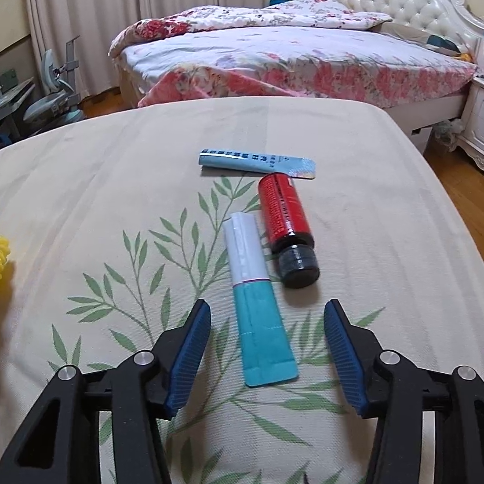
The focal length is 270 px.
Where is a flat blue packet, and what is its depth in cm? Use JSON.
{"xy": [256, 161], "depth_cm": 19.8}
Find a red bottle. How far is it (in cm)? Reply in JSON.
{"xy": [285, 219], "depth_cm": 14.2}
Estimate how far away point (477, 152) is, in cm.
123.9
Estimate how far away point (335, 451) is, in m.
0.085
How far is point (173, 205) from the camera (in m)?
0.180
